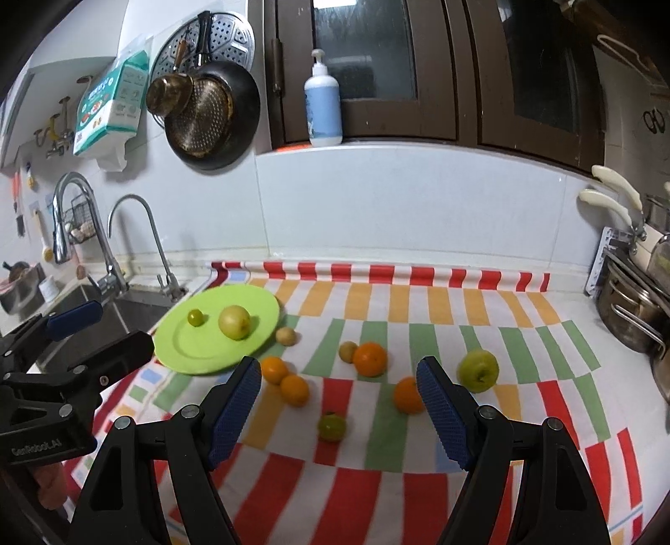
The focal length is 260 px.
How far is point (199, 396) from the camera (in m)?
0.27
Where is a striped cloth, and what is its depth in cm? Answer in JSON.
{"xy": [387, 485], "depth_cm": 18.1}
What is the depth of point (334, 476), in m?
0.19
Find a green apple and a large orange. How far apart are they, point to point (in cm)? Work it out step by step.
Green apple: pixel (478, 371), depth ≈ 24.2 cm
Large orange: pixel (371, 358), depth ≈ 28.4 cm
Gap across the image ≈ 11.5 cm
Depth gap = 28.4 - 24.2 = 4.2 cm
Total distance = √(gap across the image² + depth gap²) = √(11.5² + 4.2²) = 12.2 cm
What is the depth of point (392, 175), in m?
0.40
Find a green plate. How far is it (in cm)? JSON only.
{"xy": [187, 349], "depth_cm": 34.3}
